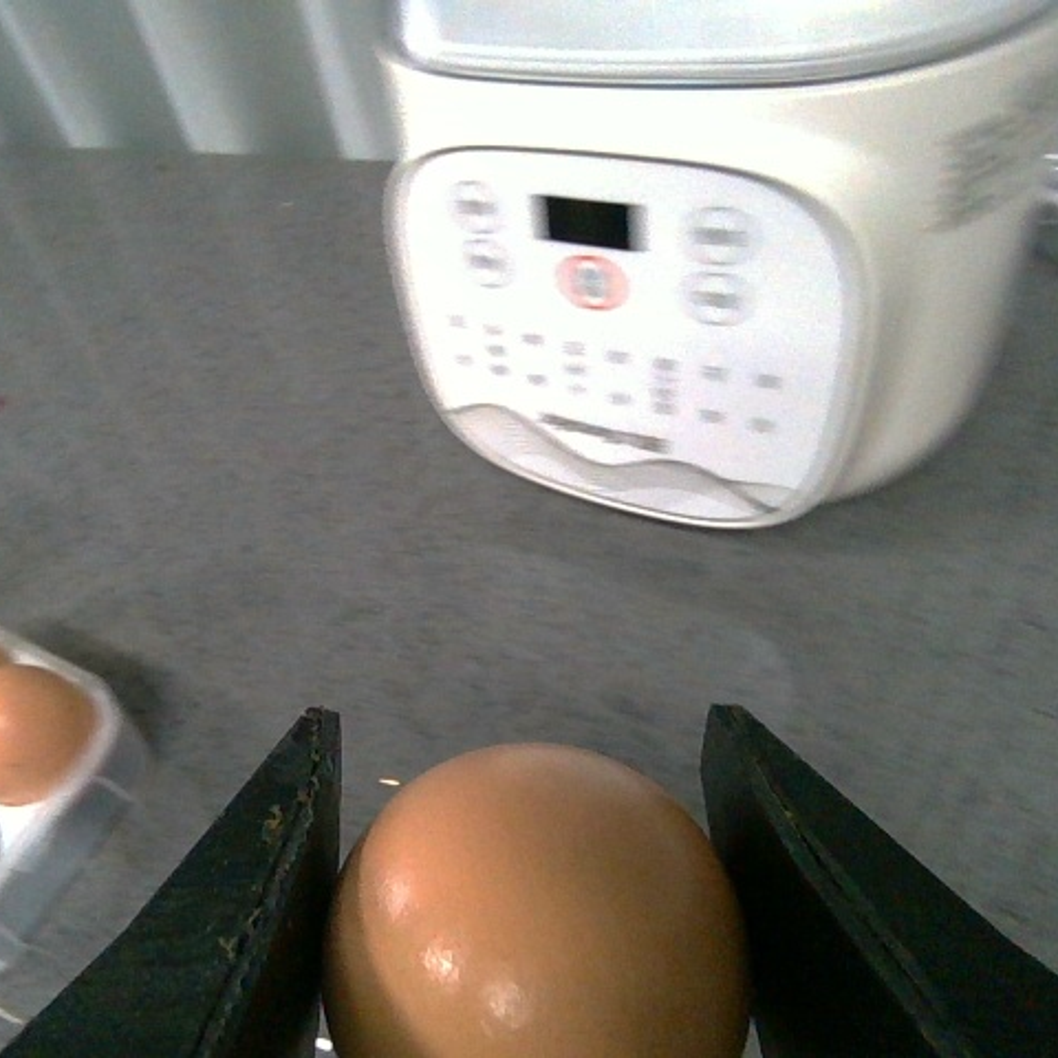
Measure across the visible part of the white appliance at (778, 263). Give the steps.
True span: about 18.4 cm
Opposite edges: (393, 263), (1019, 263)
Span in the image = 1019 - 393 = 626 px
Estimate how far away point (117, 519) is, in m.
0.409
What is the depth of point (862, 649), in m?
0.280
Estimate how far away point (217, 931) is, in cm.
6.7
